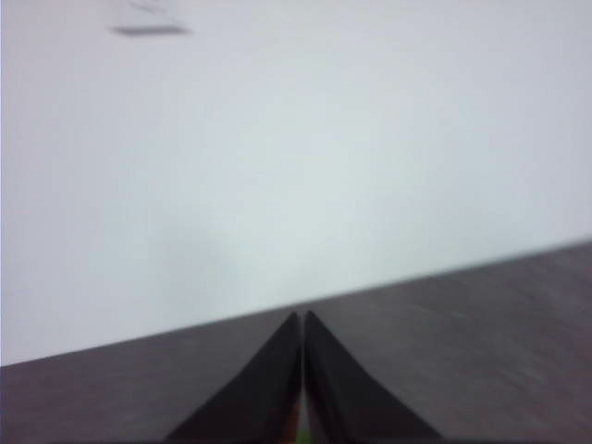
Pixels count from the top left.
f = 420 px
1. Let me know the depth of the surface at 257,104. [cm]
It's 63.7 cm away.
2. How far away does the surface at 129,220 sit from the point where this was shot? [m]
The camera is 0.634 m from the surface at 129,220.
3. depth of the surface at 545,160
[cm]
Depth: 87.8 cm.
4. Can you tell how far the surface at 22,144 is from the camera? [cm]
Roughly 55.2 cm from the viewpoint.
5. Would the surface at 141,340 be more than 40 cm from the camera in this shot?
yes
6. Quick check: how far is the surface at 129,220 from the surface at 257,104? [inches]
About 10.2 in, straight-line.
